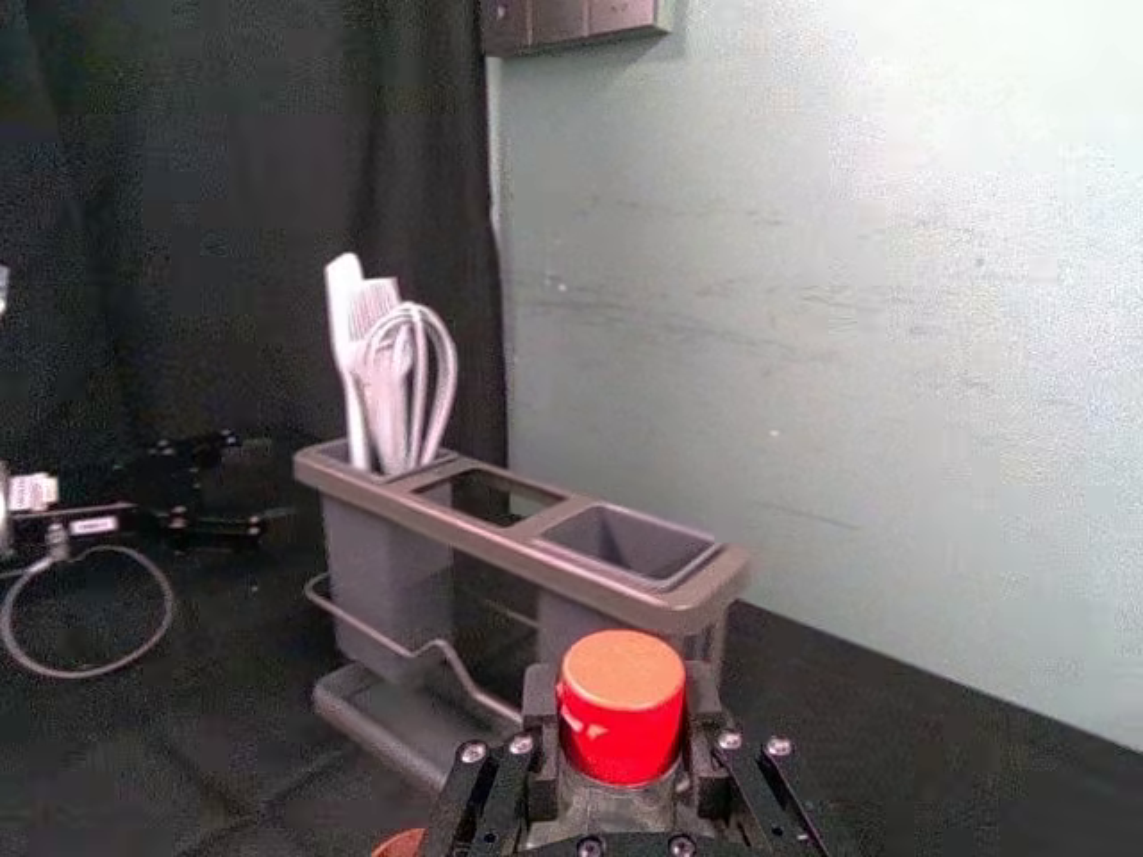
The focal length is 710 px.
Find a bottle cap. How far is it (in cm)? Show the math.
Position in the image: (620, 686)
Opposite edges: (621, 631), (621, 784)
Apparent span = 784 − 631 = 153 px
True span ≈ 3.0 cm
Distance from the camera = focal length × true span / apparent span = 710 × 3.0 / 153 = 13.9 cm
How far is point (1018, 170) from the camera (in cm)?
61.2
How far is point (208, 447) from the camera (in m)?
0.475
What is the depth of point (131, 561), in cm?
55.3
